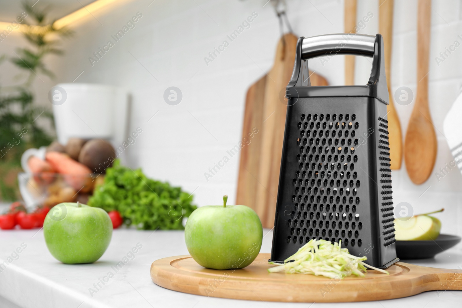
<question>Give the depth of the sliced apple half seen at column 417, row 228 relative to the camera. Round it.</question>
<answer>About 93cm</answer>
<question>What's the length of the vector from the orange carrot seen at column 71, row 171 to the sliced apple half seen at column 417, row 228? Round it.</question>
<answer>About 78cm</answer>
<question>Which is the far one, point column 406, row 5 or the black box grater seen at column 336, row 158?</question>
<answer>Point column 406, row 5</answer>
<question>Which object, the green apple seen at column 224, row 236 or the orange carrot seen at column 71, row 171, has more distance to the camera?</question>
<answer>The orange carrot</answer>
<question>Can you tell how much farther the camera is from point column 443, row 213 than from point column 216, row 212? Round it.</question>
<answer>About 25cm</answer>
